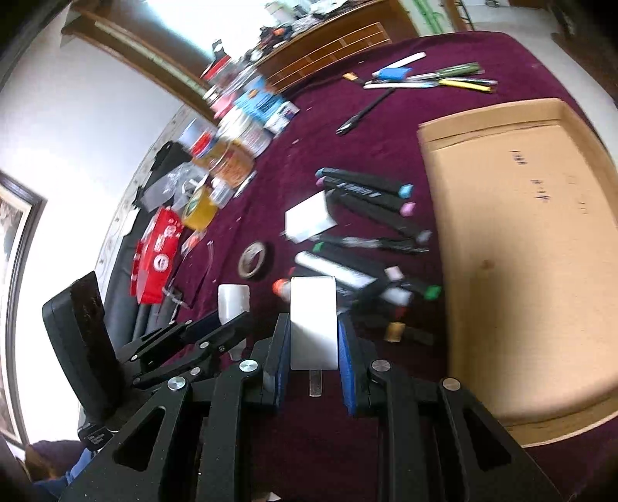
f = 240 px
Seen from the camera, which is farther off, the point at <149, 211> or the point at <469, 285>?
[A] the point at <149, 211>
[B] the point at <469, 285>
[A]
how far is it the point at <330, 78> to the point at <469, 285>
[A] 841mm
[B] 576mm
[B]
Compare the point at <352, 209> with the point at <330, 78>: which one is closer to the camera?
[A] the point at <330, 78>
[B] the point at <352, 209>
[B]
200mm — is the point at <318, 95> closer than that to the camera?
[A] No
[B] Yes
[A]
